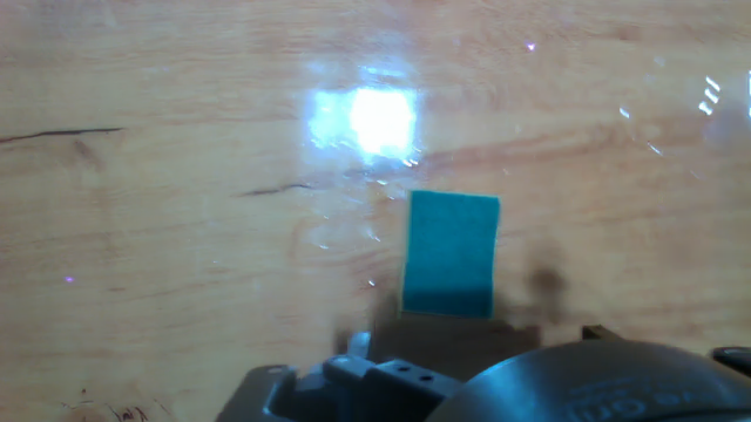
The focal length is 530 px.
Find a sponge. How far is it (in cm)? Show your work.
Position in the image: (447, 288)
Opposite edges: (446, 314), (455, 194)
Size in the image = √((455 − 446)² + (314 − 194)²) = 120 px
Real size ≈ 9.8 cm
Distance = focal length × real size ÷ size in the image = 530 × 9.8 ÷ 120 = 43.3 cm
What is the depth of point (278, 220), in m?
0.425
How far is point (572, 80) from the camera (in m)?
0.427
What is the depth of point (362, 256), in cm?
42.8
